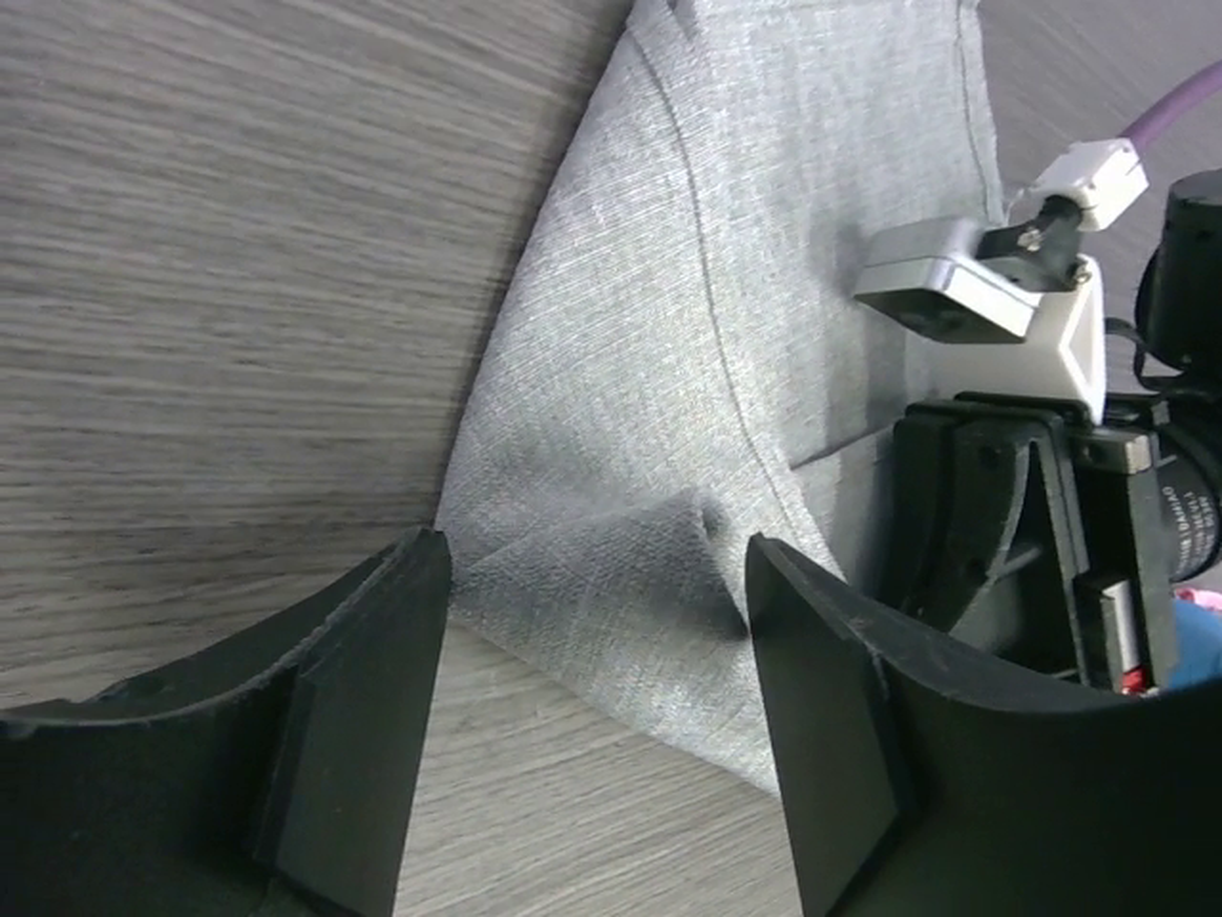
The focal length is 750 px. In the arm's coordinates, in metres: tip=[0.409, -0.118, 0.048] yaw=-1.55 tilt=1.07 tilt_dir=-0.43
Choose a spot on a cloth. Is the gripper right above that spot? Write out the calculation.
Cloth: pixel (690, 390)
Spot straight below the gripper: (574, 552)
Offset right in the image ≈ 0.053 m
Offset up in the image ≈ 0.040 m
Image right, in the arm's axes = (cos(yaw), sin(yaw)) = (cos(-1.55), sin(-1.55)) = (0.021, -1.000)
Image up, in the arm's axes = (-sin(yaw), cos(yaw)) = (1.000, 0.021)
Move = offset right × image right + offset up × image up = 0.053 × (0.021, -1.000) + 0.040 × (1.000, 0.021) = (0.041, -0.052) m
Target = tip + move = (0.409, -0.118) + (0.041, -0.052) = (0.450, -0.170) m
Distance to move = √(0.041² + (-0.052)²) = 0.066 m
Lined up (within 0.02 m)? 0.066 ≥ 0.02, so no
